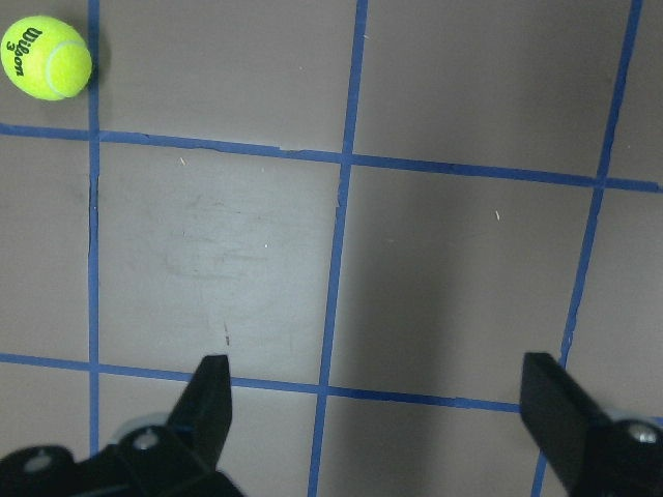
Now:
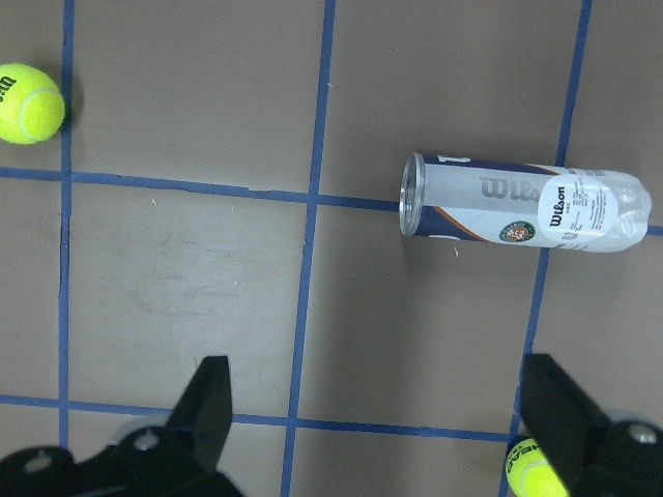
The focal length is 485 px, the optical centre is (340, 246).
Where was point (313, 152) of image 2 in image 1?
[347, 109]
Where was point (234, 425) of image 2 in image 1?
[264, 391]
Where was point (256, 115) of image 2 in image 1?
[288, 69]
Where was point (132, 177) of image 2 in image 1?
[160, 136]
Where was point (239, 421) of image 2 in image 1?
[270, 388]
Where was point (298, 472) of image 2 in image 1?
[329, 441]
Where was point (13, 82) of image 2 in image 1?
[39, 33]
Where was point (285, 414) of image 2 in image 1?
[316, 382]
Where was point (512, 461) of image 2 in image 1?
hidden
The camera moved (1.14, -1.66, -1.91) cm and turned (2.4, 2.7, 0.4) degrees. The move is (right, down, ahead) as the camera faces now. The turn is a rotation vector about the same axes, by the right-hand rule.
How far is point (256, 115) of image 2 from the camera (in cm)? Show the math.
Match in image 1: (288, 69)
Lens distortion: small
With the camera's turn undone = (288, 69) rotated by (-2.4, -2.7, -0.4) degrees = (264, 91)
Shift in y = 91 - 115 = -24 px
Pixels from centre = 91 - 246 = -155 px
Depth = (focal length * move down - pixels from centre * move ahead) / shift = (485 * (-1.66) - (-155) * (-1.91)) / (-24) = (-805.1 - 296.05) / (-24) = -1101.15 / (-24) = 45.9 cm
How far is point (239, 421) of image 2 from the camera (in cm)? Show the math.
Match in image 1: (270, 388)
Lens distortion: small
With the camera's turn undone = (270, 388) rotated by (-2.4, -2.7, -0.4) degrees = (246, 412)
Shift in y = 412 - 421 = -9 px, too small to triangulate
Estimated depth ~ 51.4 cm
